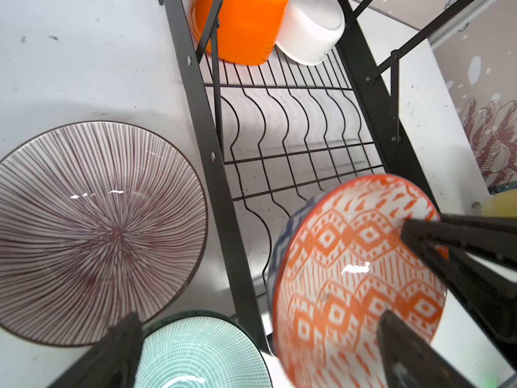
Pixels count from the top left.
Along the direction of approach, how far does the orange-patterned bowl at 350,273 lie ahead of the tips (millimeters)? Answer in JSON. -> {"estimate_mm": 64}
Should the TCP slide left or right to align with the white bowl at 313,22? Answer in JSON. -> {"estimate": "right"}
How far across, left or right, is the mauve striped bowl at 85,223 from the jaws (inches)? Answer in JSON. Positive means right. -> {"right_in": -4.6}
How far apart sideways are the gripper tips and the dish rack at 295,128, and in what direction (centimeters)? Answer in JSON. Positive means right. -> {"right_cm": 5.4}
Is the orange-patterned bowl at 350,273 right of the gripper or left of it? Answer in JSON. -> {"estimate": "right"}
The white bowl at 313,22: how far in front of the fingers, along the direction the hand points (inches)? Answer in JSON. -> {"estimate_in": 12.1}
